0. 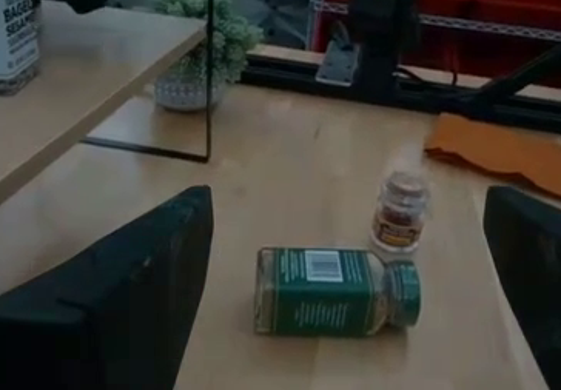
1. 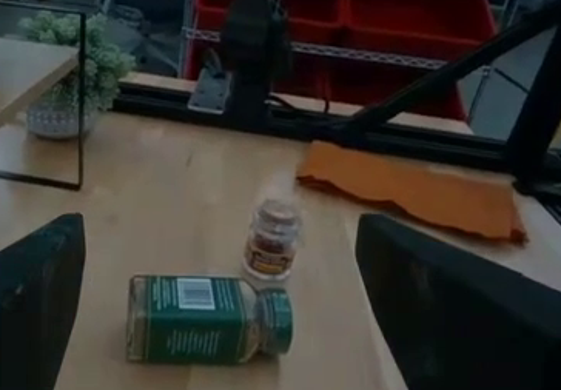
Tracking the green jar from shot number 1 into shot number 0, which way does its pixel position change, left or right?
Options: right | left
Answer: right
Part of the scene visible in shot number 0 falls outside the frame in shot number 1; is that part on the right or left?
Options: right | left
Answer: left
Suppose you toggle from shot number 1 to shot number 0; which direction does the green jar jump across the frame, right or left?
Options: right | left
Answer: right
